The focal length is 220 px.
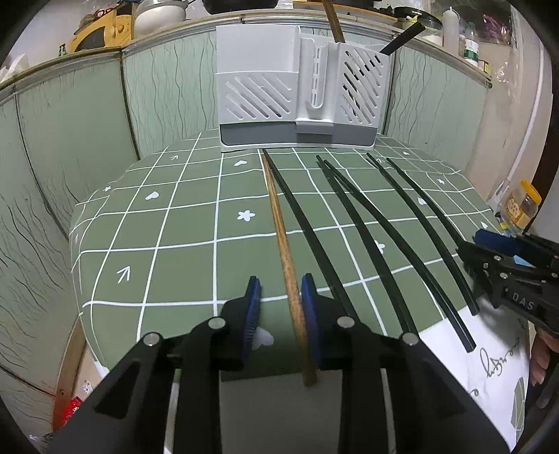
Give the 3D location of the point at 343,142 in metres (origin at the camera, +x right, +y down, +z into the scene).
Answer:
(0.096, -0.134, 0.295)

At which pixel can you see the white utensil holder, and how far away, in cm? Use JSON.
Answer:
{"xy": [258, 87], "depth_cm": 22.2}

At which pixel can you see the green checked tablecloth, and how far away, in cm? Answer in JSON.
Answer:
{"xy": [167, 223], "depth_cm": 16.8}

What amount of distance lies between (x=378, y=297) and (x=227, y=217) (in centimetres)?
13.1

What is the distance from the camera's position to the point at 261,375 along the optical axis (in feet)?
0.294

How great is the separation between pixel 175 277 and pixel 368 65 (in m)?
0.332

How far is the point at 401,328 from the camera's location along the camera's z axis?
107mm

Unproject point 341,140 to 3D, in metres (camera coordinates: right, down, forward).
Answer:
(0.093, -0.136, 0.292)

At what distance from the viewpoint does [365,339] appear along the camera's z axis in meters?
0.065

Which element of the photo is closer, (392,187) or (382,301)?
(382,301)

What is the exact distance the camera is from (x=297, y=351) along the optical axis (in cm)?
10.1

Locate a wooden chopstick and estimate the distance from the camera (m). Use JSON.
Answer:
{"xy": [279, 223], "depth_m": 0.168}

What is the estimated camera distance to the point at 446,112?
0.478m

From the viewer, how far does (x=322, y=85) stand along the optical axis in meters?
0.233

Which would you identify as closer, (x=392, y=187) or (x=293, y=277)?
(x=293, y=277)

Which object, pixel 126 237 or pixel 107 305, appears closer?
pixel 107 305

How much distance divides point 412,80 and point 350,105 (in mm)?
453

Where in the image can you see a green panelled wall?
(70,122)

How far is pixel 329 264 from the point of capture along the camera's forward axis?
0.143m

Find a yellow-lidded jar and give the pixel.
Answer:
(524, 206)

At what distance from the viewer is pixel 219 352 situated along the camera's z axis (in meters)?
0.063

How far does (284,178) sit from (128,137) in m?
0.759

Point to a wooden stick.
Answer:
[333, 21]
